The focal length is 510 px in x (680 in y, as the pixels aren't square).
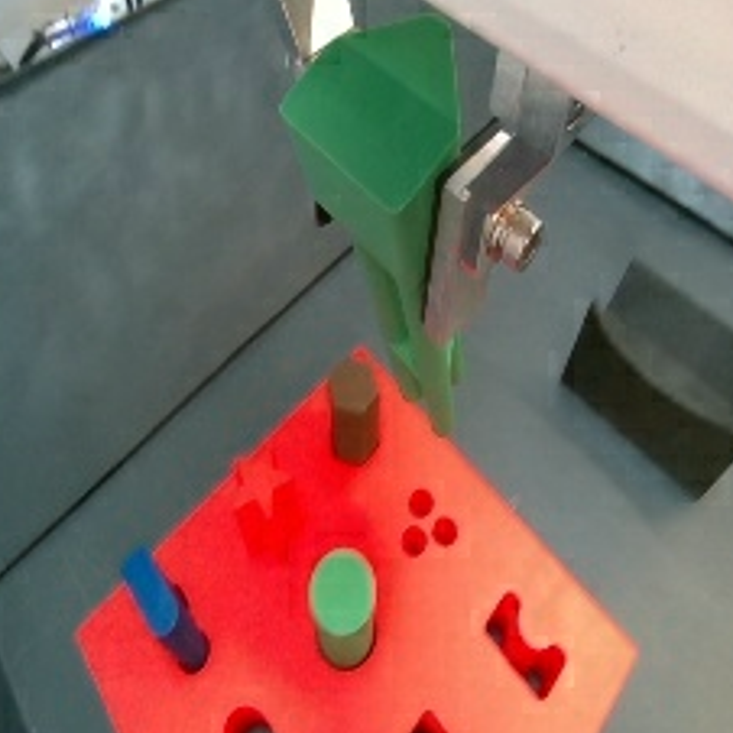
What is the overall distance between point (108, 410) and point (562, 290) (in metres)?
0.40

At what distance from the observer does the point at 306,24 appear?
12.2 cm

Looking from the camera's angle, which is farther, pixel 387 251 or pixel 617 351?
pixel 617 351

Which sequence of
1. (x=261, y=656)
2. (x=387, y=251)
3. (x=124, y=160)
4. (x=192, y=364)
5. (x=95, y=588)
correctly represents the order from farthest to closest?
1. (x=192, y=364)
2. (x=124, y=160)
3. (x=95, y=588)
4. (x=261, y=656)
5. (x=387, y=251)

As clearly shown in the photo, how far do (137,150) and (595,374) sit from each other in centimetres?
38.2

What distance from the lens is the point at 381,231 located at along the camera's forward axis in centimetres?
11.7

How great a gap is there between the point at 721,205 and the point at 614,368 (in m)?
0.23

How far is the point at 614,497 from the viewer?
386 mm

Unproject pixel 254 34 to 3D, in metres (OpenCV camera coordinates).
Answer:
(-0.097, -0.217, 0.434)

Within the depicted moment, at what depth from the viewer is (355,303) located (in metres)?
0.47

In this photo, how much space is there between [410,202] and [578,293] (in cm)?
41.7

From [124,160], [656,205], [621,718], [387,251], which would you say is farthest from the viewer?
[656,205]

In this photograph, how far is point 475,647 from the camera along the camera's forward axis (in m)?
0.29

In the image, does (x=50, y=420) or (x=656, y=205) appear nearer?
(x=50, y=420)

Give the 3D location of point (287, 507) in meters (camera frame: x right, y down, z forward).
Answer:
(-0.046, 0.061, 0.296)

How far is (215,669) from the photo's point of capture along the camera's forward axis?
0.937 feet

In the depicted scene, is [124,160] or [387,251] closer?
[387,251]

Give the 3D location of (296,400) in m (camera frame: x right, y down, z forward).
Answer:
(-0.058, 0.021, 0.425)

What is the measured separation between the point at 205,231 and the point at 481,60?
35.3cm

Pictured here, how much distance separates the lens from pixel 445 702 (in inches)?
10.98

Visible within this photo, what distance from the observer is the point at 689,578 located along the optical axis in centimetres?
35.9

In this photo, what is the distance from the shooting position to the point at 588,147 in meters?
0.57

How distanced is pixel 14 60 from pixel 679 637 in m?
0.85
